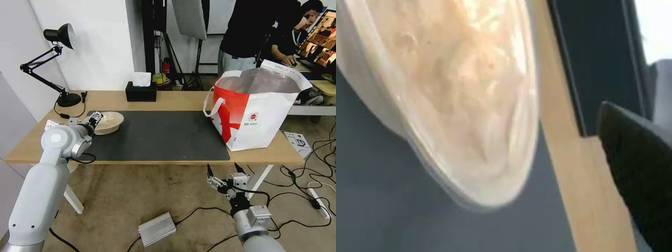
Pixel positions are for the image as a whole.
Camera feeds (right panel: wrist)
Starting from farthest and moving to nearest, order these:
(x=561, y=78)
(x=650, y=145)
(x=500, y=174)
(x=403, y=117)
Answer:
(x=561, y=78)
(x=500, y=174)
(x=403, y=117)
(x=650, y=145)

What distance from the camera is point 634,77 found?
50.6 cm

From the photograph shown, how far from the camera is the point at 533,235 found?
0.41 meters

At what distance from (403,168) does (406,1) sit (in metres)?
0.09

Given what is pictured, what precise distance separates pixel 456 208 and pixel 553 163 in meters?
0.20

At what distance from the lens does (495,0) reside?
261 mm

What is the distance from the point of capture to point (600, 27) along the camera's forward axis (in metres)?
0.49

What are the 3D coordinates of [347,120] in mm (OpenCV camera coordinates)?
(-95, -2, 208)

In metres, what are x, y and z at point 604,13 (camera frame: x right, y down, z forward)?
(0.121, -0.105, 0.482)

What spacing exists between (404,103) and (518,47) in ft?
0.44

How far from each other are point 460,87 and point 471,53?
2.1 centimetres

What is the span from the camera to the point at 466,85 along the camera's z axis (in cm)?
25.0

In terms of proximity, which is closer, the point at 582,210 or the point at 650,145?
the point at 650,145

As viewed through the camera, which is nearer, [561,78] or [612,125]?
[612,125]

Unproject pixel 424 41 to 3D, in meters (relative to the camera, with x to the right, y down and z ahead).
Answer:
(-0.054, -0.043, 0.238)

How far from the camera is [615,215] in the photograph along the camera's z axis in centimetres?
68.6

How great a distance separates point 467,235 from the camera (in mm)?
305

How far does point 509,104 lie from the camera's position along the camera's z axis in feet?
0.85

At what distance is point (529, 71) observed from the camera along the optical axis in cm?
27.0

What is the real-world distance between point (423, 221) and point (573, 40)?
32.1 centimetres

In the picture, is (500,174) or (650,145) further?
(500,174)

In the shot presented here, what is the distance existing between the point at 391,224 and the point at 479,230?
104 millimetres

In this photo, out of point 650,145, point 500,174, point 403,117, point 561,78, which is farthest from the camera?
point 561,78
